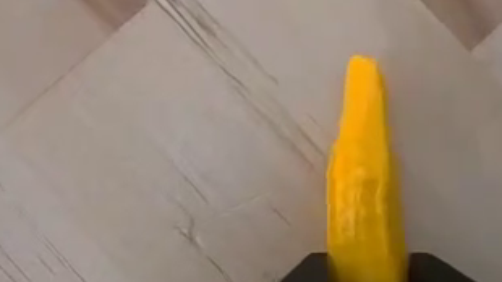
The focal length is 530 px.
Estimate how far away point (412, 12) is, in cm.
11.9
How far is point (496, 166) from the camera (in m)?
0.12
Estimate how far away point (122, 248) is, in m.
0.11
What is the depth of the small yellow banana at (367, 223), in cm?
10.2
